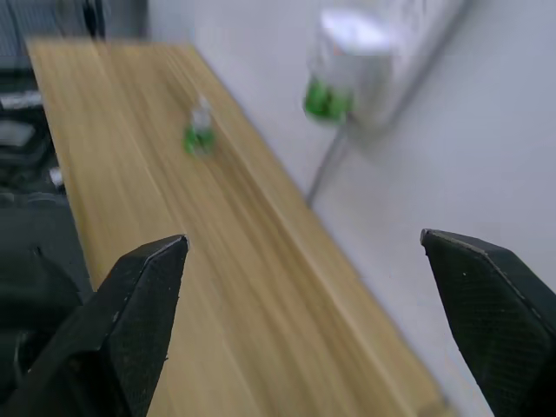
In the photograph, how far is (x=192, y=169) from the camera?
47.9 cm

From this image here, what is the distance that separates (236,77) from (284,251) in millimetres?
338

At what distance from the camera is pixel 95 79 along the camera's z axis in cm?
55.5

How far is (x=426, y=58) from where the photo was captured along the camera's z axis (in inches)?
11.16

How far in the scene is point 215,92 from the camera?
62.1cm

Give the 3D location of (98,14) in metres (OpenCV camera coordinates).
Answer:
(-0.479, -0.523, 0.896)

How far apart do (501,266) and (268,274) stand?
0.344 metres

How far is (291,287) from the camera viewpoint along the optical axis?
1.317 ft

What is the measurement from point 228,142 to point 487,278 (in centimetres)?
49.4

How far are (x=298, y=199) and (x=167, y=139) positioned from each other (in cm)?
21.5

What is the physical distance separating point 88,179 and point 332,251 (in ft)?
1.070

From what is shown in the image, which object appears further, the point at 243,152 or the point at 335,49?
the point at 243,152

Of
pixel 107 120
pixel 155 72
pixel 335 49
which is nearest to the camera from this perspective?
pixel 335 49

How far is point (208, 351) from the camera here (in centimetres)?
33.2

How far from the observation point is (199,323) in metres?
0.346

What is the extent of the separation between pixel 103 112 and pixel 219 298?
1.128 feet

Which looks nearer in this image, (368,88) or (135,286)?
(135,286)

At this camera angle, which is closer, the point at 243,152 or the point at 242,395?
the point at 242,395

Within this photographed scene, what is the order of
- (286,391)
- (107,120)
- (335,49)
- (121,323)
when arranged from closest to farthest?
(121,323)
(335,49)
(286,391)
(107,120)

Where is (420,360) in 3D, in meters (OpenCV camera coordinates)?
(0.166, 0.175, 0.389)

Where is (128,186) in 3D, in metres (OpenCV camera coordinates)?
(-0.190, -0.029, 0.431)

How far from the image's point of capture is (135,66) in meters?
0.610

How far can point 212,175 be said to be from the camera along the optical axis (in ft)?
1.582
